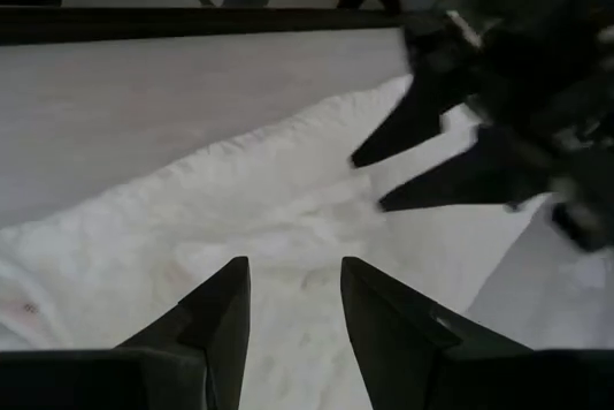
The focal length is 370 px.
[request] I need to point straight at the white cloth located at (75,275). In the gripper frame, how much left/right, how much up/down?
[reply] left: 12.1 centimeters, then down: 5.6 centimeters
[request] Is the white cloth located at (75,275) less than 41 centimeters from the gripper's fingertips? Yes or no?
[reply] yes
